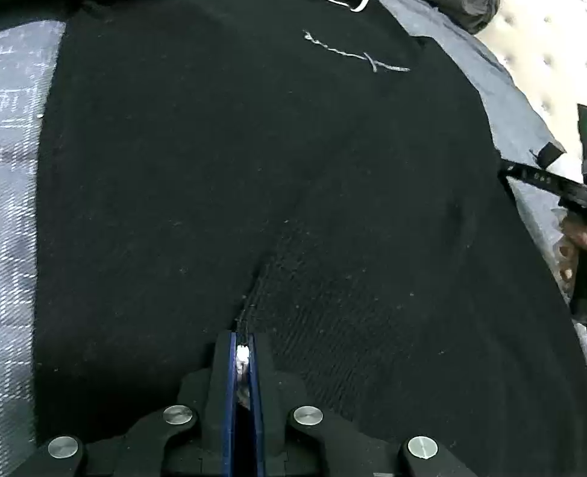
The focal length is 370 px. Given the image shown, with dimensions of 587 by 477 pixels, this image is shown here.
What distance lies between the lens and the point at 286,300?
0.503 feet

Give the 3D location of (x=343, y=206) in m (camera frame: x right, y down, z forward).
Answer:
(0.027, -0.017, 0.198)

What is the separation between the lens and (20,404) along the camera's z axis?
0.274ft

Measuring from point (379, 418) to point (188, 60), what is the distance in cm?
20.3

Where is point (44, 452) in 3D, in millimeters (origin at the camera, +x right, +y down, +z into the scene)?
(-49, 44, 54)

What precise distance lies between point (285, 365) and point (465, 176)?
0.248 metres

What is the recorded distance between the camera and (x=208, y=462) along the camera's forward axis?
0.206 feet

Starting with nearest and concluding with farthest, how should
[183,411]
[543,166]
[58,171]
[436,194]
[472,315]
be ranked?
1. [183,411]
2. [58,171]
3. [472,315]
4. [436,194]
5. [543,166]

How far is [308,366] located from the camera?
0.143 metres

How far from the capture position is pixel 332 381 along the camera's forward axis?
14.4 centimetres

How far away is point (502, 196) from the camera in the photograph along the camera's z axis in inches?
13.89

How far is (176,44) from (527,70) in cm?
109.5

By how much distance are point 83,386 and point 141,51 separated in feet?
0.534

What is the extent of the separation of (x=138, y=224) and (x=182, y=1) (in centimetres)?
16.1

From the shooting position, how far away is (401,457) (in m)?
0.067

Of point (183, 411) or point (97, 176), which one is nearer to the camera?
point (183, 411)

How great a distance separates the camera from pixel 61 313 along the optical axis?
104mm

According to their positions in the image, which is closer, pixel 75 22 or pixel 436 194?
pixel 75 22

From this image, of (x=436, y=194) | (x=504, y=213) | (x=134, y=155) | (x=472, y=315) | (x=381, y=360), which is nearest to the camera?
(x=134, y=155)

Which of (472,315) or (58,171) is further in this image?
(472,315)

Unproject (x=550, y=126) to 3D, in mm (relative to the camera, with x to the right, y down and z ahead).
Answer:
(736, -307, 832)

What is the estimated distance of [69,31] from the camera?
0.492ft

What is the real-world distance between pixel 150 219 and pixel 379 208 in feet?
0.435
